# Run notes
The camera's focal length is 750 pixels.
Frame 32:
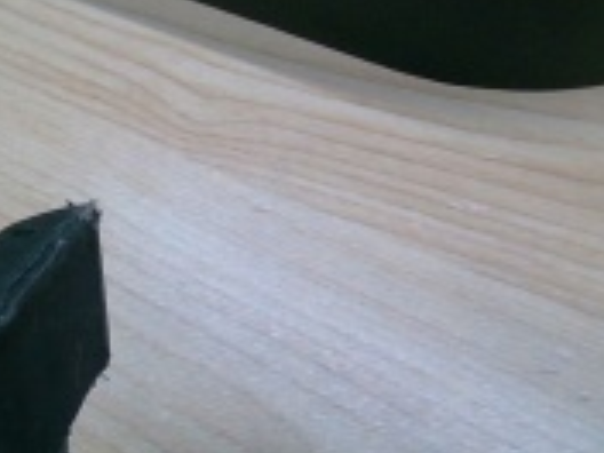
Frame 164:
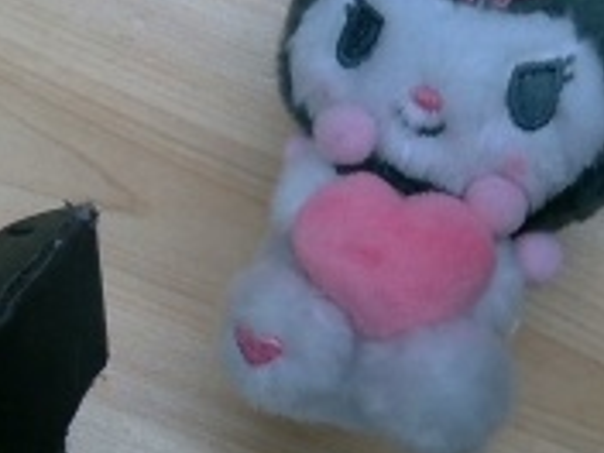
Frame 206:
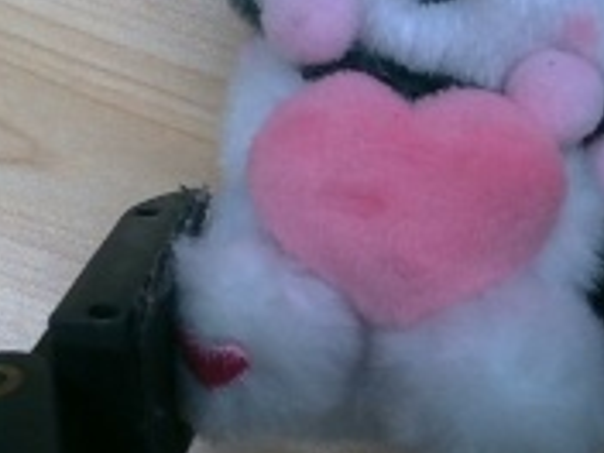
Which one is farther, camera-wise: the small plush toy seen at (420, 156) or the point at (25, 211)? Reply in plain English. Farther: the point at (25, 211)
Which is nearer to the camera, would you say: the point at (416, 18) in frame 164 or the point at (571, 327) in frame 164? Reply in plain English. Looks like the point at (416, 18) in frame 164.
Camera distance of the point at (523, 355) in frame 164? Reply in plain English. It's about 16.3 centimeters away.
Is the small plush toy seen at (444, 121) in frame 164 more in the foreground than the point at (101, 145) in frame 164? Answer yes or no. Yes.
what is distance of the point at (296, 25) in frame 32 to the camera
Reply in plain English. 18.5 centimeters from the camera.
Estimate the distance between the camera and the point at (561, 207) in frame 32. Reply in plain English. It's about 15.5 centimeters away.
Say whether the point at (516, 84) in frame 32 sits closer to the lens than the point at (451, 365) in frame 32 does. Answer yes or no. No.
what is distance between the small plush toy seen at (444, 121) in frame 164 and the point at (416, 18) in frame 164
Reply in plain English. About 1.7 centimeters.
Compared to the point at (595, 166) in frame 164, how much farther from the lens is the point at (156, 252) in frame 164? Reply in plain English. The point at (156, 252) in frame 164 is farther by 4.0 centimeters.
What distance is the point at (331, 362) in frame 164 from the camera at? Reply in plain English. Roughly 11.8 centimeters.
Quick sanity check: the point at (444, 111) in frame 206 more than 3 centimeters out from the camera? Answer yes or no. Yes.
